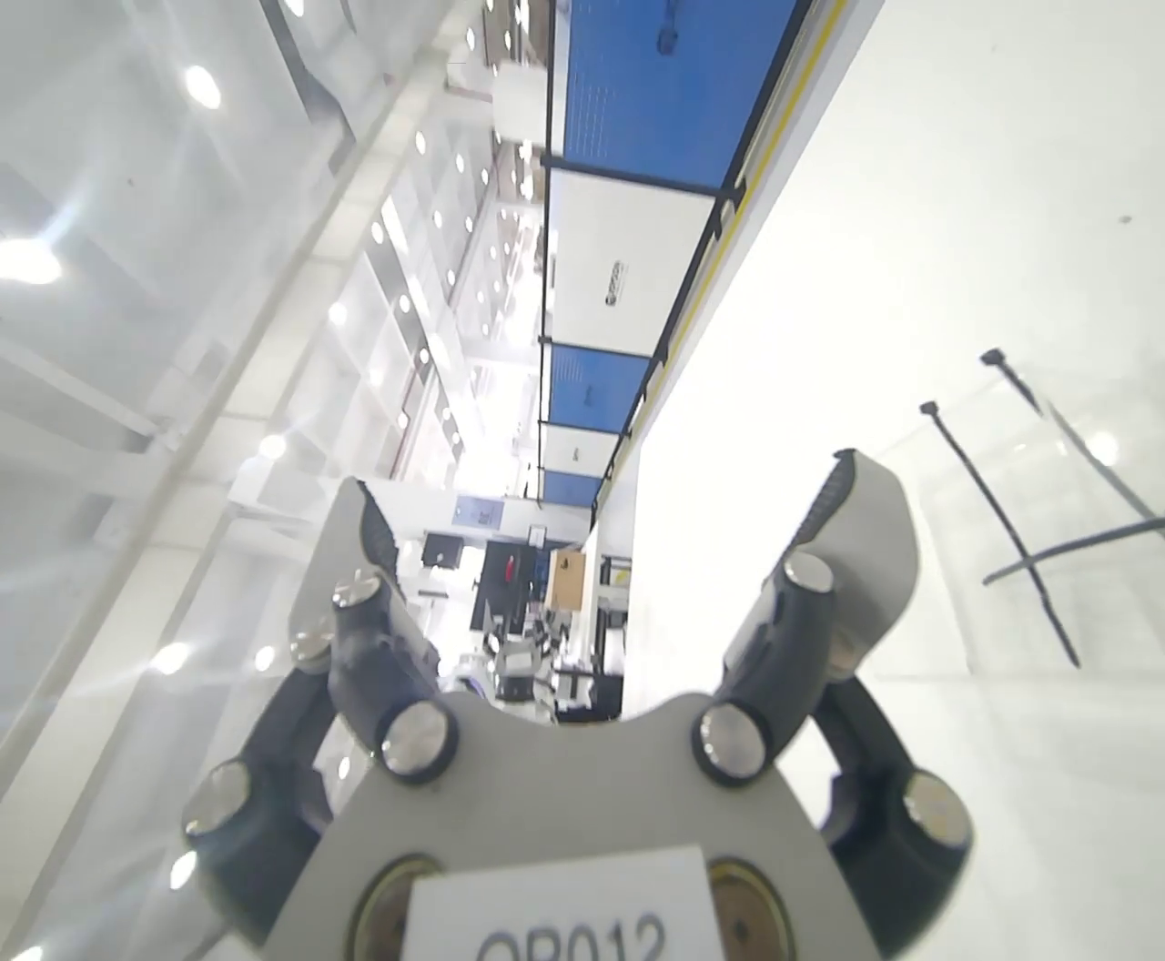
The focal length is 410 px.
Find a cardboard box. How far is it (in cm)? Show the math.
Position in the image: (568, 565)
Endpoints: (563, 609), (569, 550)
Span in pixels = sqrt((569 - 563)**2 + (609 - 550)**2) = 59 px
Real span ~ 29.8 cm
Distance = focal length * real span / span in pixels = 410 * 29.8 / 59 = 207.1 cm
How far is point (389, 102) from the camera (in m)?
6.421
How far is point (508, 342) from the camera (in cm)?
694.7
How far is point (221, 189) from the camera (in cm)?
469.4
